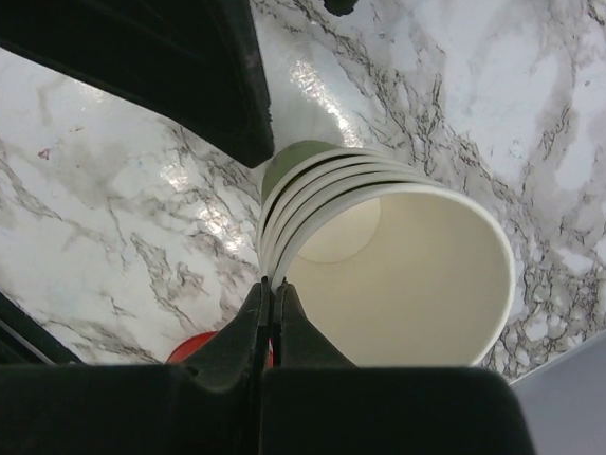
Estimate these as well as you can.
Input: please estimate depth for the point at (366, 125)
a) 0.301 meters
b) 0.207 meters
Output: a
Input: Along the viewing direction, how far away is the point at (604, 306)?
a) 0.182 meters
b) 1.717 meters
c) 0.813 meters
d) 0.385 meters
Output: d
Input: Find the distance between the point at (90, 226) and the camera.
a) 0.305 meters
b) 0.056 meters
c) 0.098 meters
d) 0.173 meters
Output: a
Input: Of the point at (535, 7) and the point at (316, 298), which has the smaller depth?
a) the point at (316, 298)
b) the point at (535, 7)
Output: a
